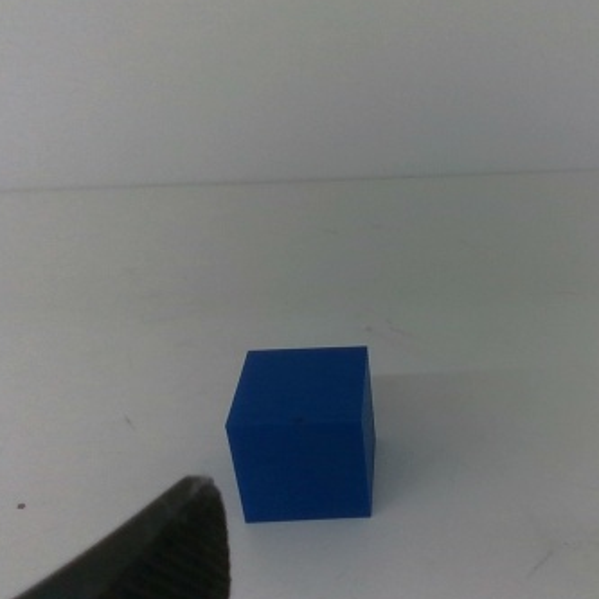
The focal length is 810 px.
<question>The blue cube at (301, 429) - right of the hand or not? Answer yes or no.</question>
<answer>no</answer>
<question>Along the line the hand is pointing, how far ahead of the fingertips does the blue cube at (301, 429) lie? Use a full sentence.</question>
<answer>The along-axis distance from the fingertips to the blue cube at (301, 429) works out to 0.163 m.</answer>
